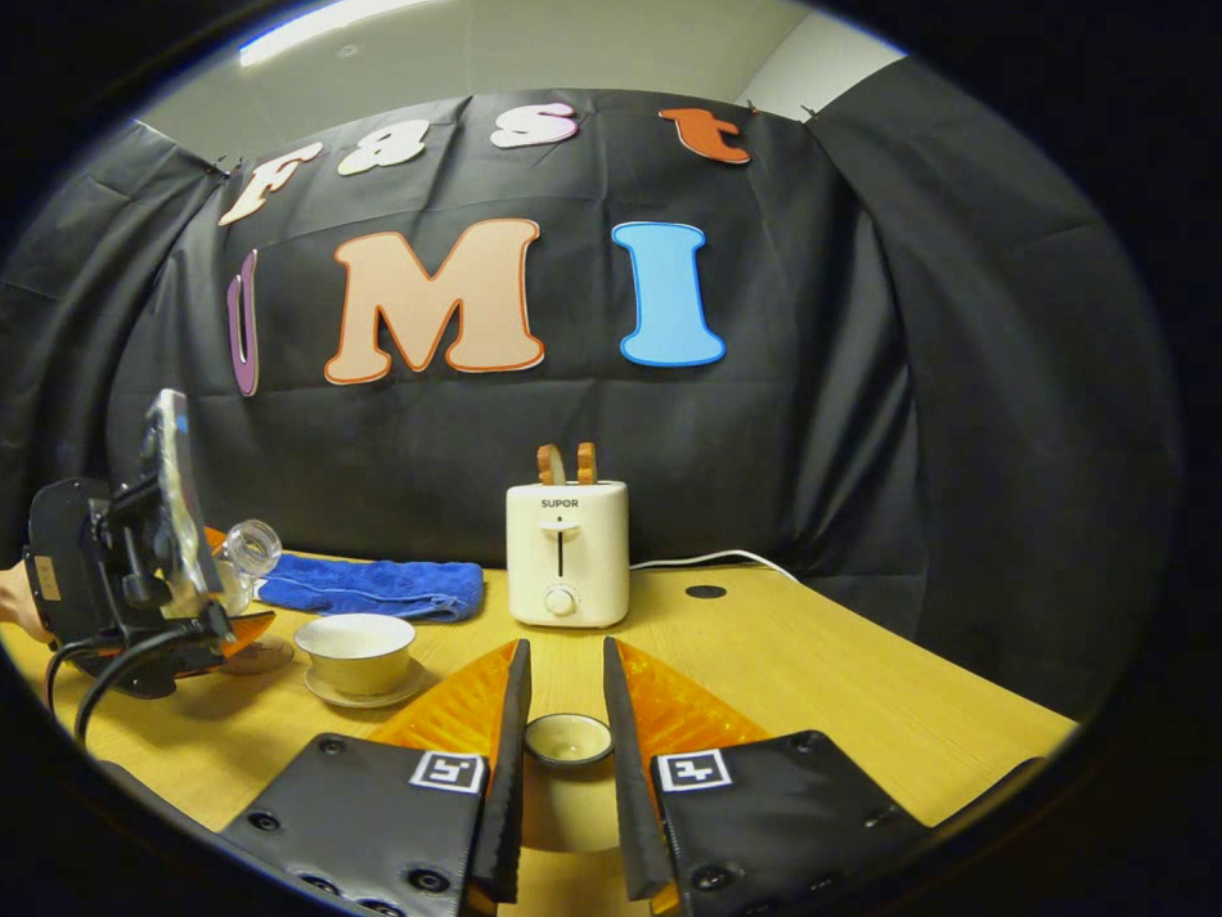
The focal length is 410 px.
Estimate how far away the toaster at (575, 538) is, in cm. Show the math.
Physical size ≈ 13.0 cm
Edge pixels: (505, 540), (627, 537)
Size in the image = sqrt((627 - 505)^2 + (540 - 537)^2) = 122 px
Distance = focal length * physical size / size in the image = 410 * 13.0 / 122 = 43.7 cm
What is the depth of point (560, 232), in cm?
61.0
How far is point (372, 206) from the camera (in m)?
0.61
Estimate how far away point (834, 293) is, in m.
0.57
